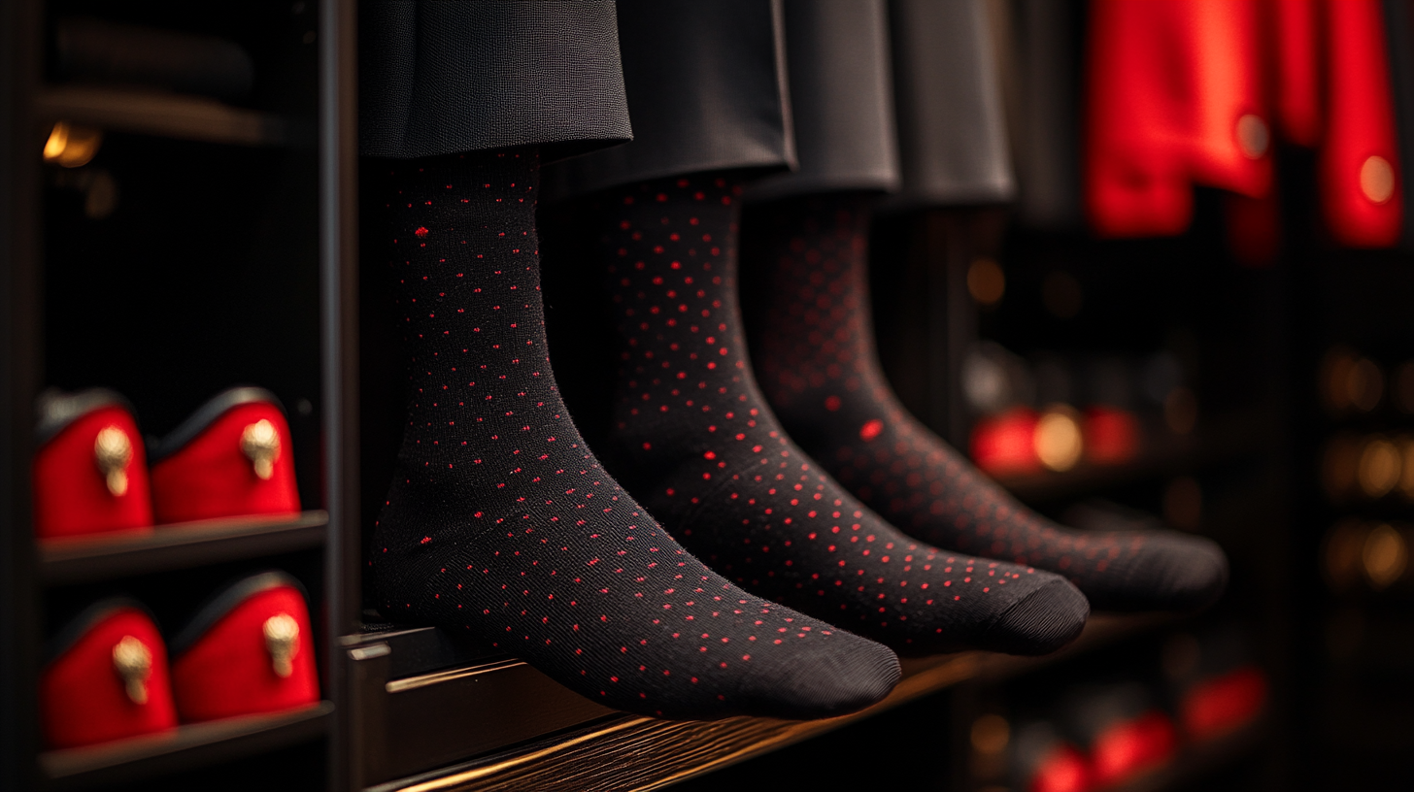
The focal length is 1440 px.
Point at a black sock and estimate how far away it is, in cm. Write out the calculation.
Pixel: (551, 495)
Opposite edges: (385, 169), (712, 716)
Apparent size = √((712 - 385)² + (716 - 169)²) = 637 px
Real size ≈ 30.0 cm
Distance from the camera = focal length · real size / apparent size = 1440 · 30.0 / 637 = 67.8 cm
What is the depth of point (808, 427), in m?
0.891
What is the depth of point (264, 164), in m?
0.639
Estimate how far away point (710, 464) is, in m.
0.769
